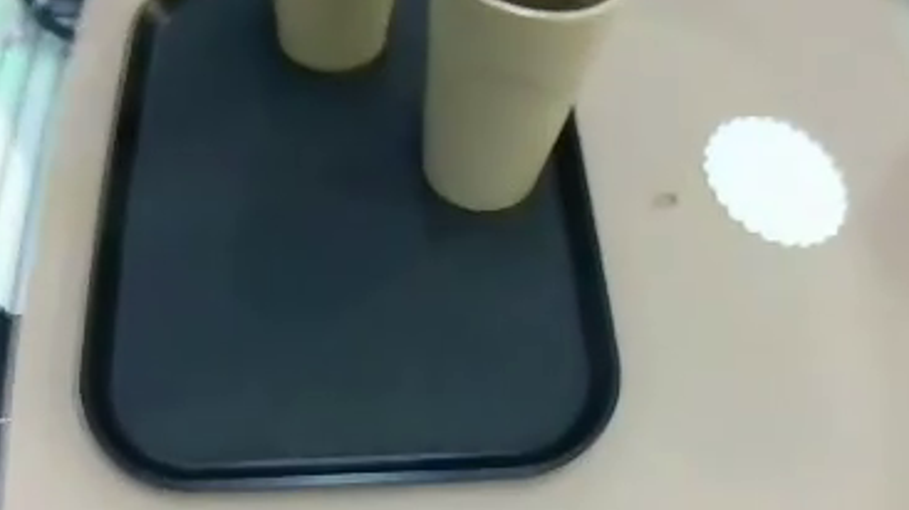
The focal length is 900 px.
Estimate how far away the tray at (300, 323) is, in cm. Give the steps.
Real size ≈ 26.2 cm
Opposite edges: (100, 227), (593, 227)
Apparent size = 593 - 100 = 493 px
Distance = focal length * real size / apparent size = 900 * 26.2 / 493 = 47.8 cm
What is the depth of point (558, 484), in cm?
42.9
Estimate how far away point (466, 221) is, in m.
0.48
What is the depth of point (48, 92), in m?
0.65
